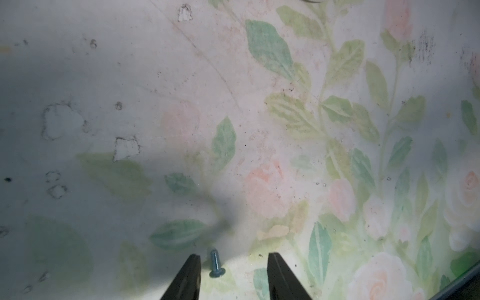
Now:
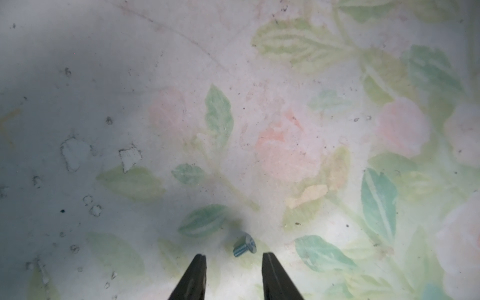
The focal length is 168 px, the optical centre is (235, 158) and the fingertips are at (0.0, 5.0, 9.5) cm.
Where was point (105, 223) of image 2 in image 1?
[63, 209]
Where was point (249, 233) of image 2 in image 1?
[218, 255]
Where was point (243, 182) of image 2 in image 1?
[227, 206]
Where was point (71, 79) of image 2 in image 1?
[94, 52]
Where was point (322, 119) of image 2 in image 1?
[297, 175]
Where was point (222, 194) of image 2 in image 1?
[205, 212]
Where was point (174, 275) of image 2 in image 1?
[126, 287]
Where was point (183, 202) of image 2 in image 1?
[165, 210]
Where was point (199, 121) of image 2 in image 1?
[206, 140]
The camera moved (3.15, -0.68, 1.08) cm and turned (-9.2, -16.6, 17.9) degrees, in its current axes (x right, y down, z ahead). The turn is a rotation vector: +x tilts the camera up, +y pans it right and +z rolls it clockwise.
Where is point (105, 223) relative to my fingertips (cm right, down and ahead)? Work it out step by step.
Same point in image 1: (63, 209)
Lens distortion: small
With the camera's turn undone = (63, 209) rotated by (9.2, 16.6, -17.9) degrees = (160, 206)
Disparity in x = 160 - 105 = 55 px
Pixels from centre = 160 - 235 = -75 px
Depth = (focal length * move right - pixels from centre * move ahead) / disparity = (168 * 3.15 - (-75) * 1.08) / 55 = (529.2 - (-81)) / 55 = 610.2 / 55 = 11.1 cm
Right of the camera ≈ -8.6 cm
Down from the camera ≈ 4.0 cm
From the fingertips = (right, down, depth) - fingertips = (-8.6, 4.0, 11.1) - (0.0, 5.0, 9.5) = (-8.6, -1.0, 1.6) cm
Between the fingers? no
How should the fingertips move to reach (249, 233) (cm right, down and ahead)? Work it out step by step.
Same point in image 1: (218, 255)
Lens distortion: small
With the camera's turn undone = (218, 255) rotated by (9.2, 16.6, -17.9) degrees = (292, 218)
Disparity in x = 292 - 249 = 43 px
Pixels from centre = 292 - 235 = 57 px
Depth = (focal length * move right - pixels from centre * move ahead) / disparity = (168 * 3.15 - 57 * 1.08) / 43 = (529.2 - 61.56) / 43 = 467.64 / 43 = 10.9 cm
Right of the camera ≈ 0.9 cm
Down from the camera ≈ 4.5 cm
From the fingertips = (right, down, depth) - fingertips = (0.9, 4.5, 10.9) - (0.0, 5.0, 9.5) = (0.9, -0.5, 1.4) cm
Between the fingers? maybe
